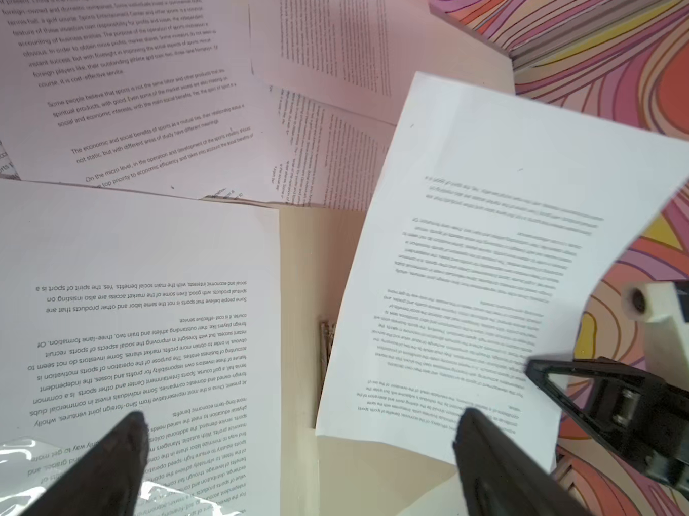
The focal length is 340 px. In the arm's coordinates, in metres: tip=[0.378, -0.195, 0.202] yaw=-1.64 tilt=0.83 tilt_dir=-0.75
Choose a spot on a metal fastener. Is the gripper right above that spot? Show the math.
Metal fastener: pixel (326, 351)
Where the gripper would land: (144, 350)
Gap right in the image ≈ 0.169 m
Gap up in the image ≈ -0.016 m
Image right, in the arm's axes = (cos(yaw), sin(yaw)) = (cos(-1.64), sin(-1.64)) = (-0.069, -0.998)
Image up, in the arm's axes = (-sin(yaw), cos(yaw)) = (0.998, -0.069)
Move = gap right · image right + gap up · image up = 0.169 · (-0.069, -0.998) + (-0.016) · (0.998, -0.069) = (-0.028, -0.168) m
New position = tip + move = (0.378, -0.195) + (-0.028, -0.168) = (0.350, -0.363) m
Length of the move = √((-0.028)² + (-0.168)²) = 0.170 m
Lined up (within 0.02 m)? 0.170 ≥ 0.02, so no
